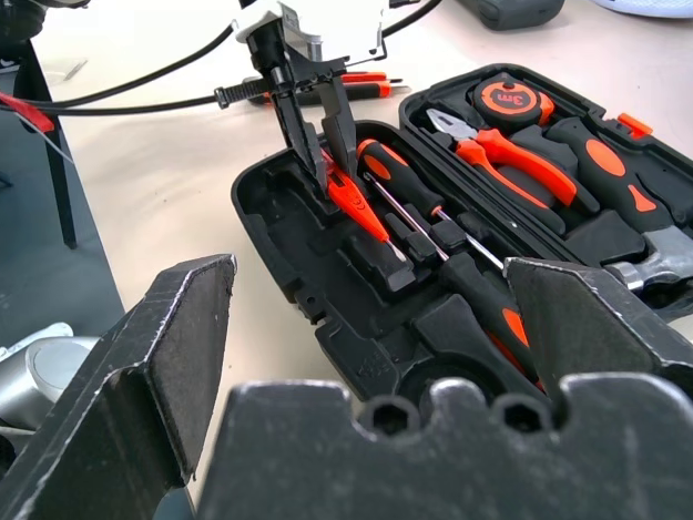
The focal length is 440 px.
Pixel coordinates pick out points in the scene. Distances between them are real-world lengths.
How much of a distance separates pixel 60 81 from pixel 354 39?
38.5cm

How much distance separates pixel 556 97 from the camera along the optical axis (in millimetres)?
362

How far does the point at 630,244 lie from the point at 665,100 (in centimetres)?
22.4

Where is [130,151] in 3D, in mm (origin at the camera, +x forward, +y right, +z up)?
(370, -184, 93)

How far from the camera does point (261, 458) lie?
1.69 inches

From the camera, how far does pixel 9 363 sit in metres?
0.364

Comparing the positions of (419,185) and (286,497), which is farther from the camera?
(419,185)

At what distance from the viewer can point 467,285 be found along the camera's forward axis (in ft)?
0.829

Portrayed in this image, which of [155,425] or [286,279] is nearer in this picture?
[155,425]

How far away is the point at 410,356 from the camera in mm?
238

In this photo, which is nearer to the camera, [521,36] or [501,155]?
[501,155]

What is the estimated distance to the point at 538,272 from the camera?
0.088m

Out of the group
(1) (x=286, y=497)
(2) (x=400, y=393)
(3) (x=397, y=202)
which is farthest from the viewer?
(3) (x=397, y=202)

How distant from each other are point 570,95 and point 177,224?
1.066 ft

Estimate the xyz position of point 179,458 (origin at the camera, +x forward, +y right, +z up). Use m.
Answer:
(0.066, -0.025, -0.030)

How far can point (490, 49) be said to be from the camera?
0.460 metres

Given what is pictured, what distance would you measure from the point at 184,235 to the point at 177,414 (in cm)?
26.6

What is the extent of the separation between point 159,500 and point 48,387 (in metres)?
0.376

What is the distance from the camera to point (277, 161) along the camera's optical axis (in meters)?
0.318

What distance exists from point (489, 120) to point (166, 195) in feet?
0.852

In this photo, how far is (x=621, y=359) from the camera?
0.064 metres

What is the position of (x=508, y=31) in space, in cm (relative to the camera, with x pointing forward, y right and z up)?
(48.4, 18.0, 25.3)

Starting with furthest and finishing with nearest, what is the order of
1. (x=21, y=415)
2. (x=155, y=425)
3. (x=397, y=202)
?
(x=21, y=415), (x=397, y=202), (x=155, y=425)
